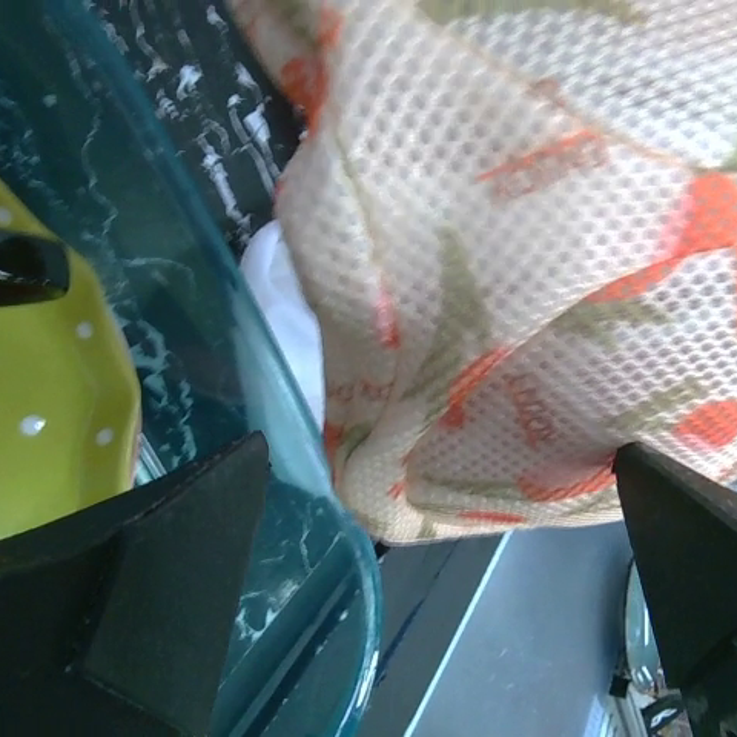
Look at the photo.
Q: fingertips—the bulging bag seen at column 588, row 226 distance?
A: about 0.066 m
